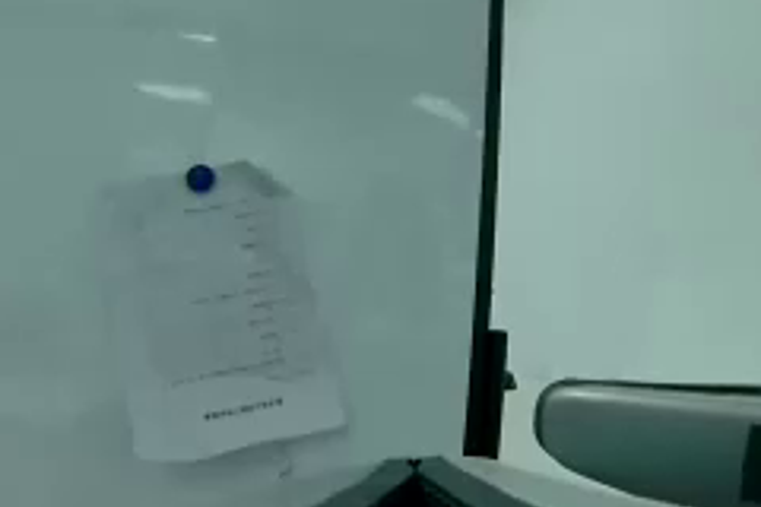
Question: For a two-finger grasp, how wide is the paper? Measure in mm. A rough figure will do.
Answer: Looks like 211 mm.

